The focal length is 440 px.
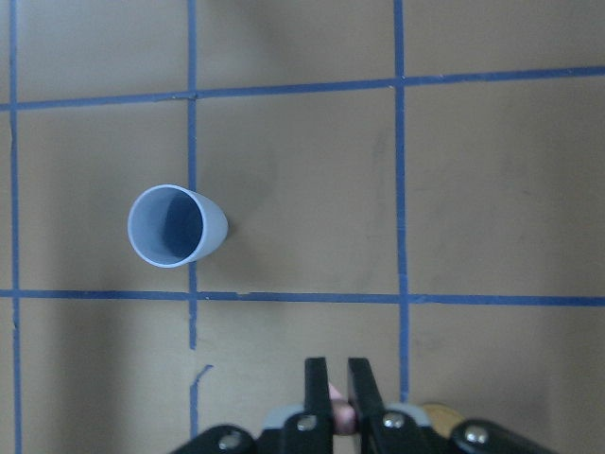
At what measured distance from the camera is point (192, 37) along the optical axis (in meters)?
0.518

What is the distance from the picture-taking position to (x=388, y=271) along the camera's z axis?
0.481 m

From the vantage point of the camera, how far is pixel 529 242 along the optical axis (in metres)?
0.459

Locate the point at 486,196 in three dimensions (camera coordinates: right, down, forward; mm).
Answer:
(190, -30, 465)

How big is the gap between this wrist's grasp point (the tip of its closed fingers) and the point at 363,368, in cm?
1.7

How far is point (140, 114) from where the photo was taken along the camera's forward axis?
0.528m

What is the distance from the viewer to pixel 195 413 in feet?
1.692

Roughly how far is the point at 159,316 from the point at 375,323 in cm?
25.6

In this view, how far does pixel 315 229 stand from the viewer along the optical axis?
494mm

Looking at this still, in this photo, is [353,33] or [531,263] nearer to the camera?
[531,263]

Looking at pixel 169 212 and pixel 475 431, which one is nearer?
pixel 475 431

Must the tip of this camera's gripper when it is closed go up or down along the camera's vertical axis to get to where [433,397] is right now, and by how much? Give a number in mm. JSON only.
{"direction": "down", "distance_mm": 128}

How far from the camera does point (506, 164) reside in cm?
46.2

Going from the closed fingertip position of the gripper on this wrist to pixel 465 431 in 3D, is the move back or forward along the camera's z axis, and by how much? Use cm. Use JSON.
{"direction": "back", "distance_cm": 5.3}

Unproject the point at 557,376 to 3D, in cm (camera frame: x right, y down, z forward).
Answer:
(26.0, 16.0, 45.4)

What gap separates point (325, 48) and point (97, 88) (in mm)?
284

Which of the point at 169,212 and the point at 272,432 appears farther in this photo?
the point at 169,212

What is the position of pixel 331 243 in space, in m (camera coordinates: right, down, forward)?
(0.026, 0.022, 0.491)

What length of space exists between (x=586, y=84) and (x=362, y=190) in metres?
0.255

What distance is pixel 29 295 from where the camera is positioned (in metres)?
0.551

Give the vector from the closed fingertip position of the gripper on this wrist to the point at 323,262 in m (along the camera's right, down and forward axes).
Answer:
(0.007, -0.017, 0.333)

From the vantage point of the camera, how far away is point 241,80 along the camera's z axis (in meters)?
0.508

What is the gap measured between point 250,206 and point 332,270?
12.0 cm

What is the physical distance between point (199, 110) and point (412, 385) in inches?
15.58

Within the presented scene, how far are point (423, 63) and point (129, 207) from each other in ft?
1.247
